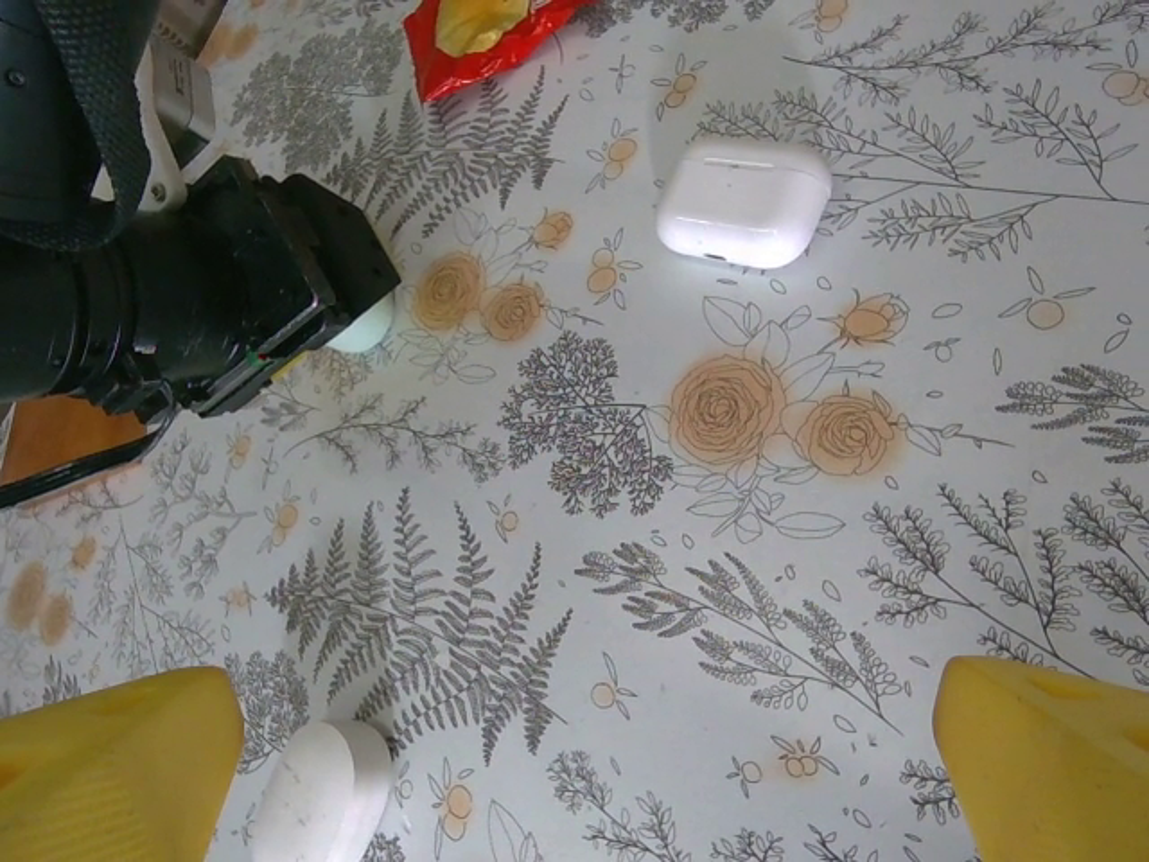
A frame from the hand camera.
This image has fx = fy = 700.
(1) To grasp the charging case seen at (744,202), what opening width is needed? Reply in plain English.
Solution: Best guess: 55 millimetres.
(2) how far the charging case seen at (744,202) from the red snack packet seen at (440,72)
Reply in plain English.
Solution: approx 195 millimetres
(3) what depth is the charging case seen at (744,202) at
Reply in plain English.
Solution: The depth is 237 millimetres.
